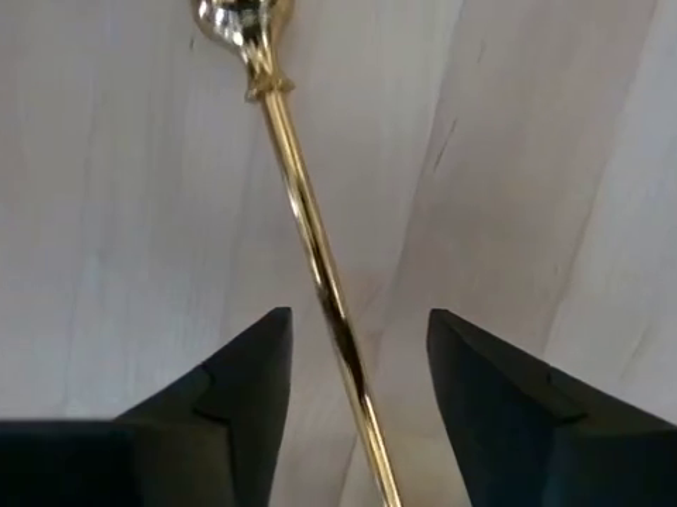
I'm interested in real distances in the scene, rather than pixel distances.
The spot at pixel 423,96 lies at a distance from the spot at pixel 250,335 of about 7.9 centimeters.
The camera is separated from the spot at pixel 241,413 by 6.3 centimeters.
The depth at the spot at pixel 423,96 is 12.3 centimeters.
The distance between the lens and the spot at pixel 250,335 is 8.7 centimeters.
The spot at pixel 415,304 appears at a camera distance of 13.4 centimeters.
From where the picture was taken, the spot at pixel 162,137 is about 12.6 centimeters away.
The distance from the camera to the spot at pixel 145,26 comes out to 12.1 centimeters.
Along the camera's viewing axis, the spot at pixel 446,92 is 12.3 centimeters out.
